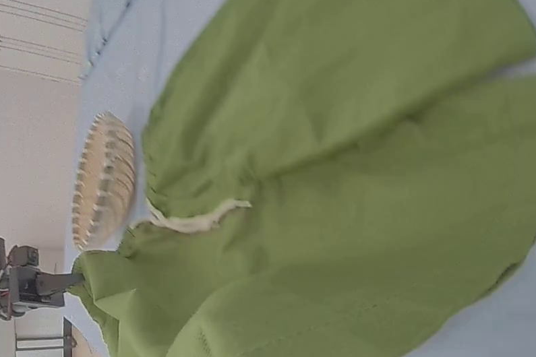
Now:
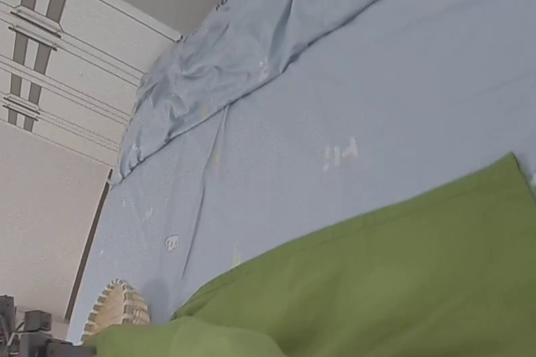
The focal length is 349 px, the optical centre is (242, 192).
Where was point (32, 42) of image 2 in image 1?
out of view
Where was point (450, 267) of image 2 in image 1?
out of view
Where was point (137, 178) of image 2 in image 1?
[104, 55]
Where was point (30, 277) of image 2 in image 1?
[17, 215]
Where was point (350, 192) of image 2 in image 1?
out of view
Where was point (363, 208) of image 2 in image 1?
out of view
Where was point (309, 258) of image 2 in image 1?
out of view
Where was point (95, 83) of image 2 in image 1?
out of view
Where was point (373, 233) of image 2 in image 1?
out of view
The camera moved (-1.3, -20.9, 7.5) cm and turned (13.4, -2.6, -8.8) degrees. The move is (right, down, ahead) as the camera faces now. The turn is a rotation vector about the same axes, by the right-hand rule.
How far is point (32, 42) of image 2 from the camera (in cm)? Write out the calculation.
Match in image 1: out of view, so can't triangulate
Estimated depth ≈ 139.5 cm
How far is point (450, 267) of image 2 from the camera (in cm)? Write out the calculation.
Match in image 1: out of view, so can't triangulate
Estimated depth ≈ 23.4 cm
